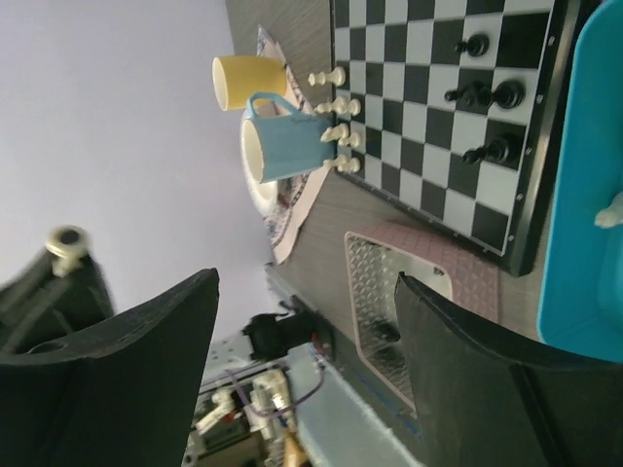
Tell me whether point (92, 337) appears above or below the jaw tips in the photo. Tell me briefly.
In the photo, point (92, 337) is below the jaw tips.

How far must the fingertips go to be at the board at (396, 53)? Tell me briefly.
0.268 metres away.

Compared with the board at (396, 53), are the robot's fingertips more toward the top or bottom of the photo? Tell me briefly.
The robot's fingertips are closer to the bottom edge than the board at (396, 53).

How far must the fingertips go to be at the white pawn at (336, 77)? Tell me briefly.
0.336 metres away.

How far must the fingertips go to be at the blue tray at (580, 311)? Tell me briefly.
0.188 metres away.

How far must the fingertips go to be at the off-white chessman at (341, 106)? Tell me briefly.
0.306 metres away.

